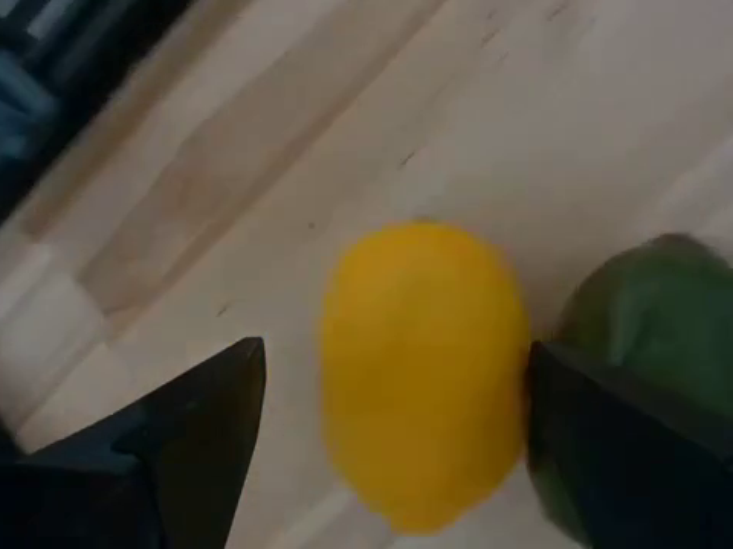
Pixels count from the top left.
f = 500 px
**Suppose this picture is shown in a mirrored, selfie-style preview. Does the yellow fruit located at (x=423, y=330) appear on the right or left side of the green fruit located at (x=671, y=317)?
[1] left
[2] right**
2

**Facing the camera, which way do I nudge the green fruit located at (x=671, y=317) so it gets nearer the yellow fruit located at (x=423, y=330), my right or left?
[1] left
[2] right**
2

